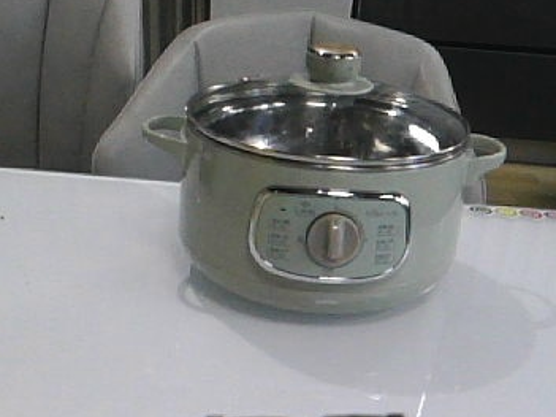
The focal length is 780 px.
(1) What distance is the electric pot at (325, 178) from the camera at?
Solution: 0.561 m
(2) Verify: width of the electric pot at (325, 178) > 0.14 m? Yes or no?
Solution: Yes
